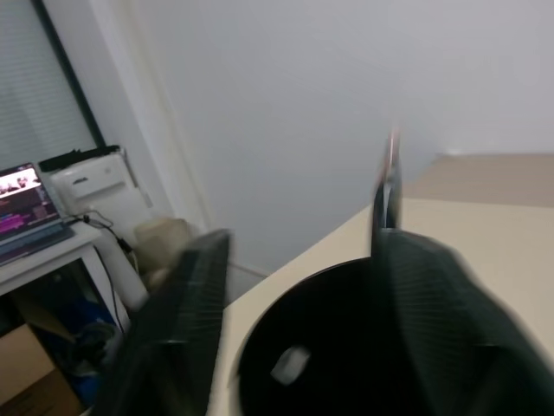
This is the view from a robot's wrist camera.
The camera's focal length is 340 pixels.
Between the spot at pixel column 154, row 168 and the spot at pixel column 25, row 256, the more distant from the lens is the spot at pixel column 154, row 168.
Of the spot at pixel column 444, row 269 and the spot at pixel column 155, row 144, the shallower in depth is the spot at pixel column 444, row 269.
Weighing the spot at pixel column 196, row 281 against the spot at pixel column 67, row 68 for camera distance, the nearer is the spot at pixel column 196, row 281.
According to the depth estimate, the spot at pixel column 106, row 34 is 1041 millimeters from the camera.
